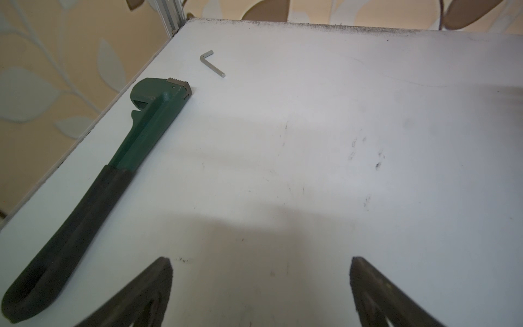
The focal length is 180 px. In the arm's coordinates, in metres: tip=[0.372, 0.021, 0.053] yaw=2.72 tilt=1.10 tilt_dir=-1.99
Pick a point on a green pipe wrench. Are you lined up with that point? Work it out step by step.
Green pipe wrench: pixel (135, 142)
Spot straight below the gripper: (261, 276)
Offset right in the picture: about -0.123 m
Offset up in the picture: about 0.105 m
Picture right, in the arm's axes = (cos(yaw), sin(yaw)) = (cos(2.72), sin(2.72)) = (-0.912, 0.409)
Picture up, in the arm's axes = (-sin(yaw), cos(yaw)) = (-0.409, -0.912)
Move = offset right * picture right + offset up * picture up = -0.123 * (-0.912, 0.409) + 0.105 * (-0.409, -0.912) = (0.069, -0.146) m
Target = tip + move = (0.372, 0.021) + (0.069, -0.146) = (0.441, -0.125) m
Distance to move = sqrt(0.069^2 + (-0.146)^2) = 0.161 m
Lined up (within 0.02 m)? 0.161 >= 0.02, so no
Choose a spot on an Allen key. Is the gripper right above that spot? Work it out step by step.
Allen key: pixel (211, 63)
Spot straight below the gripper: (261, 276)
Offset right in the picture: about -0.074 m
Offset up in the picture: about 0.261 m
Picture right, in the arm's axes = (cos(yaw), sin(yaw)) = (cos(2.72), sin(2.72)) = (-0.912, 0.409)
Picture up, in the arm's axes = (-sin(yaw), cos(yaw)) = (-0.409, -0.912)
Move = offset right * picture right + offset up * picture up = -0.074 * (-0.912, 0.409) + 0.261 * (-0.409, -0.912) = (-0.039, -0.268) m
Target = tip + move = (0.372, 0.021) + (-0.039, -0.268) = (0.333, -0.247) m
Distance to move = sqrt((-0.039)^2 + (-0.268)^2) = 0.271 m
Lined up (within 0.02 m)? 0.271 >= 0.02, so no
